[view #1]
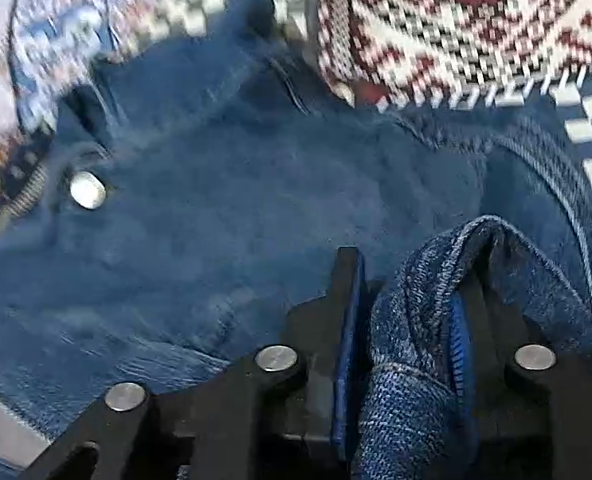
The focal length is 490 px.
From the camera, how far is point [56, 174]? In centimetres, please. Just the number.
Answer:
26.3
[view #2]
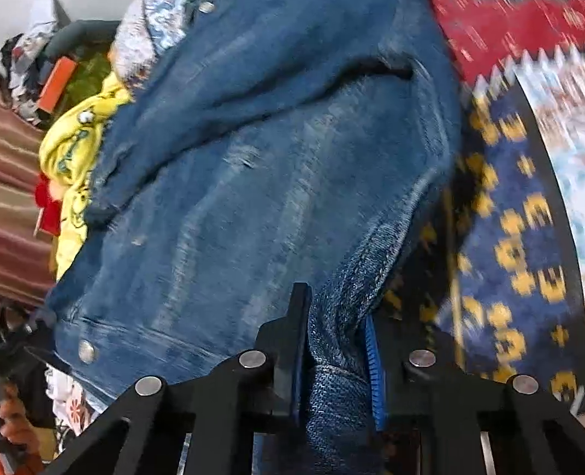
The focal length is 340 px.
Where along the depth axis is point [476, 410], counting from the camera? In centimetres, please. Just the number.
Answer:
5.8
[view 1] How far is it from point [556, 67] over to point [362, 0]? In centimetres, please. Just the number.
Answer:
13.2
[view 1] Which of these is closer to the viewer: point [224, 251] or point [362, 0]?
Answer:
point [224, 251]
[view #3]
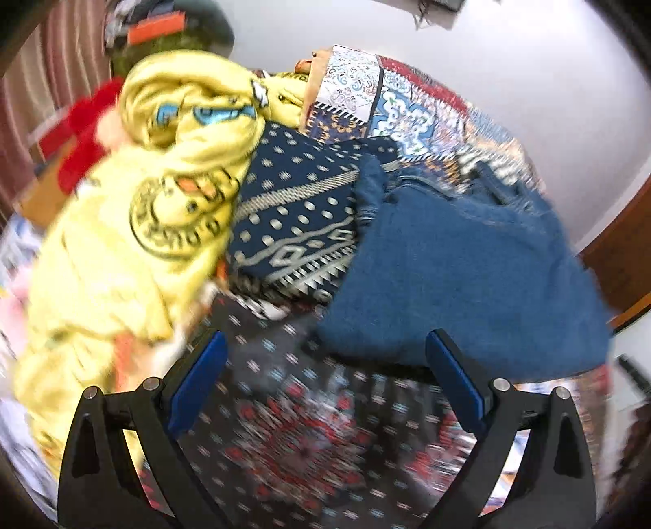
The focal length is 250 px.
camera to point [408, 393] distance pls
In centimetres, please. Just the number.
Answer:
16.1
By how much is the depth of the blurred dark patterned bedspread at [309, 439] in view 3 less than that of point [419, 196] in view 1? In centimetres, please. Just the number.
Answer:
4.4
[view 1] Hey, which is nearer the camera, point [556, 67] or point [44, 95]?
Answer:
point [556, 67]
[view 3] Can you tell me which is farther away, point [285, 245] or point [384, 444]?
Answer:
point [285, 245]
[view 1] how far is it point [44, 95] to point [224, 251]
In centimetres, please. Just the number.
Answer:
38.5
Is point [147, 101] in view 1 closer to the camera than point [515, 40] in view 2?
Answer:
No.
